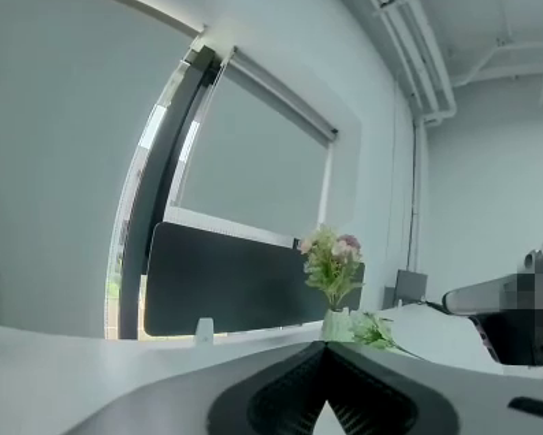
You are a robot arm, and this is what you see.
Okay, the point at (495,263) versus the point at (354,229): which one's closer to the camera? the point at (354,229)
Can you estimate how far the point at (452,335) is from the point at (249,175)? ~101.3 centimeters
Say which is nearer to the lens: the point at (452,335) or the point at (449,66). the point at (452,335)
